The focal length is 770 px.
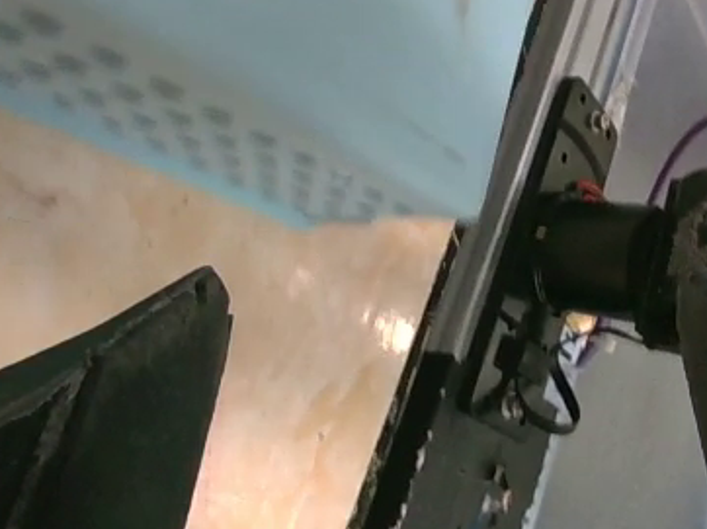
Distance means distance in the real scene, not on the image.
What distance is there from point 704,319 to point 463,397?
0.255 metres

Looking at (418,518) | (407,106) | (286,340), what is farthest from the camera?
(418,518)

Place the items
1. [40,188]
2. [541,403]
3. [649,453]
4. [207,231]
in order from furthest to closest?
[649,453] → [541,403] → [207,231] → [40,188]

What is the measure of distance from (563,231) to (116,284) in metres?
0.231

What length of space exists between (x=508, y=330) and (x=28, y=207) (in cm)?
24.7

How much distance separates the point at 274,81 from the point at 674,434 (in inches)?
21.73

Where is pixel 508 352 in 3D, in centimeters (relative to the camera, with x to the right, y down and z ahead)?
(8.0, 4.5, 39.1)

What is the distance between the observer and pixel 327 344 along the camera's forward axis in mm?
310

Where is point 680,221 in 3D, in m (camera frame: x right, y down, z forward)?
(0.147, -0.019, 0.329)

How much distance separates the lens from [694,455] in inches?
25.55

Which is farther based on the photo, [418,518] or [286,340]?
[418,518]

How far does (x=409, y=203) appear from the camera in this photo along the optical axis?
21.1 centimetres

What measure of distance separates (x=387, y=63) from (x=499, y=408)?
0.247 meters

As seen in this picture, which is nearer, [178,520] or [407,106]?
[178,520]

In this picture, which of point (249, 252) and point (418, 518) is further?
point (418, 518)

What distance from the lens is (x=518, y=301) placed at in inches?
15.50

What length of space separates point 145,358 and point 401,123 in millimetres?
102

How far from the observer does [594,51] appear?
443 mm

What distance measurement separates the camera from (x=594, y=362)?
48.5cm

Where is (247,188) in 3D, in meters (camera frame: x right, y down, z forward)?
(-0.035, -0.026, 0.263)

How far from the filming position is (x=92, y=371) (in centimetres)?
10.2

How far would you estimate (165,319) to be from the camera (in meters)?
0.123

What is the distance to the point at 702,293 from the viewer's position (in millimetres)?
128
